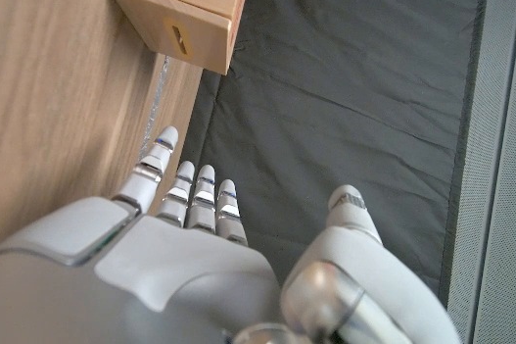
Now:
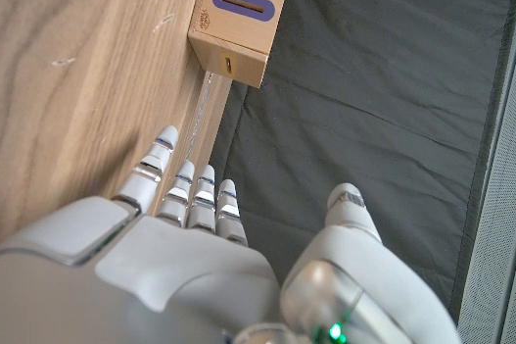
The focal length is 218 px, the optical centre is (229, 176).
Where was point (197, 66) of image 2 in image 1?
[138, 42]
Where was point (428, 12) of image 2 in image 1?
[404, 4]
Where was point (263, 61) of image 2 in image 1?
[224, 27]
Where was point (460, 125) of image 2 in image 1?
[439, 120]
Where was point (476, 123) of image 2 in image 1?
[453, 118]
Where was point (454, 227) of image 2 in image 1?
[438, 225]
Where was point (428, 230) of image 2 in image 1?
[413, 230]
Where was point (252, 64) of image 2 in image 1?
[208, 33]
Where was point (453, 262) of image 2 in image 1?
[438, 261]
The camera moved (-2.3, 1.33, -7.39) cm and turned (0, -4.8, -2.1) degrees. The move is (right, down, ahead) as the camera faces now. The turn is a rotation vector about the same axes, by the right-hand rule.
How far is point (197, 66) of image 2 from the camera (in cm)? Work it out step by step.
Match in image 1: (138, 42)
Lens distortion: small, but non-square pixels can throw off triangulation
Depth ≈ 29.2 cm
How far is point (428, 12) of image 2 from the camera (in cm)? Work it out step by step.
Match in image 1: (404, 4)
Lens distortion: small, but non-square pixels can throw off triangulation
Depth ≈ 73.0 cm
